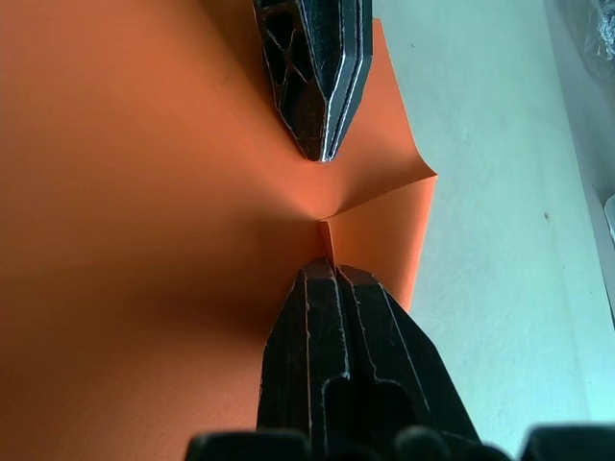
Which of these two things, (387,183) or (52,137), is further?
(387,183)

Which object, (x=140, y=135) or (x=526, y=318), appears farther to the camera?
(x=526, y=318)

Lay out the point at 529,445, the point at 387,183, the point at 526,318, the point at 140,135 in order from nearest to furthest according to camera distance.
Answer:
1. the point at 529,445
2. the point at 140,135
3. the point at 387,183
4. the point at 526,318

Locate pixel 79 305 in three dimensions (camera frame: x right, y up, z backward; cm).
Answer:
(-4.4, -1.5, -7.1)

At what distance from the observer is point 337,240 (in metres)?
0.110

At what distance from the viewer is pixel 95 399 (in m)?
0.069

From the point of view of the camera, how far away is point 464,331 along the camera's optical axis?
0.140m

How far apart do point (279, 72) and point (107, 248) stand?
0.064m

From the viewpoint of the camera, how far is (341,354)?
0.202 feet

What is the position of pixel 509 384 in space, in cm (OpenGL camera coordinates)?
(8.2, -6.3, -15.0)

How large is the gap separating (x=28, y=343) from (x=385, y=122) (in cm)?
12.2

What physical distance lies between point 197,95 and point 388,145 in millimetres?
70

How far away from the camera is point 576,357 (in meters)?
0.188

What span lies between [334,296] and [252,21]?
0.283 feet

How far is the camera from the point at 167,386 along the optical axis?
75mm

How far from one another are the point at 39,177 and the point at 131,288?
0.092ft

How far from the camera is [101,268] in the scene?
75mm

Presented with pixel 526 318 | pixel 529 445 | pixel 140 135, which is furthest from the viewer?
pixel 526 318

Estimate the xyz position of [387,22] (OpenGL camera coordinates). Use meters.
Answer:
(0.034, 0.086, -0.156)

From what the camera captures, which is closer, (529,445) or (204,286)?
(529,445)

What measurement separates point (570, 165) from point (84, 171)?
0.884 feet

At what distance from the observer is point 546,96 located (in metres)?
0.239

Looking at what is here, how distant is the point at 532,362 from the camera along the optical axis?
0.538ft
